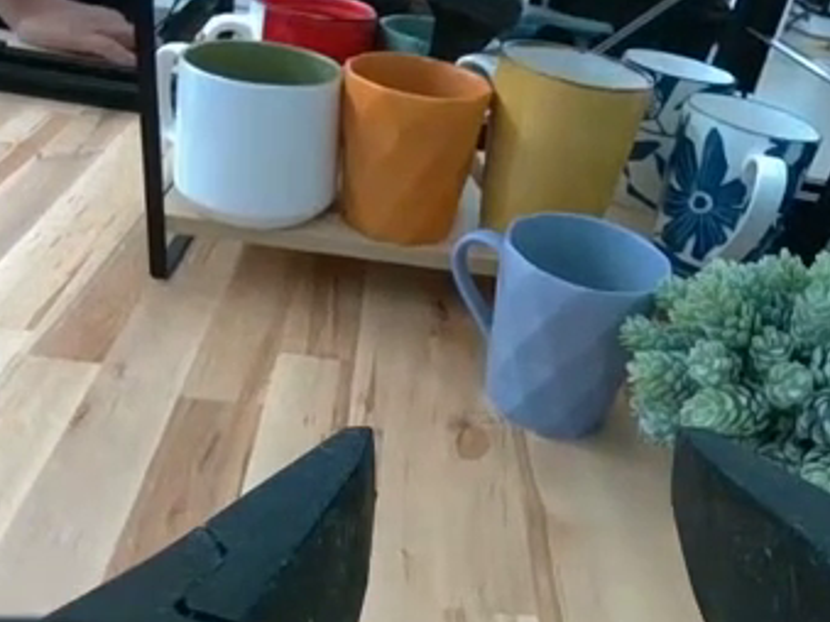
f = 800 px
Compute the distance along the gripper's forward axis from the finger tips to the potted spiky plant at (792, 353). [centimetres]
About 21.3 cm, forward only.

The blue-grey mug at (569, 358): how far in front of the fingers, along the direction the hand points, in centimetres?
27.9 cm more.

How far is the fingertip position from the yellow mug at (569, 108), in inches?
That's about 14.7 in.

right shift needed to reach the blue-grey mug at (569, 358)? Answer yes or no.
yes

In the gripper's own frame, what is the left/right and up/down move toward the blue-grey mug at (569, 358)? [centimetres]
To line the gripper up with the blue-grey mug at (569, 358) in its own frame, it should move 4.3 cm to the right and 9.8 cm down.

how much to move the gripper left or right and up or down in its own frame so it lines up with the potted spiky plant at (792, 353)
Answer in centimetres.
The gripper should go 12.8 cm to the right and 6.8 cm down.

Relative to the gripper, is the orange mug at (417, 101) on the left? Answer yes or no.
yes

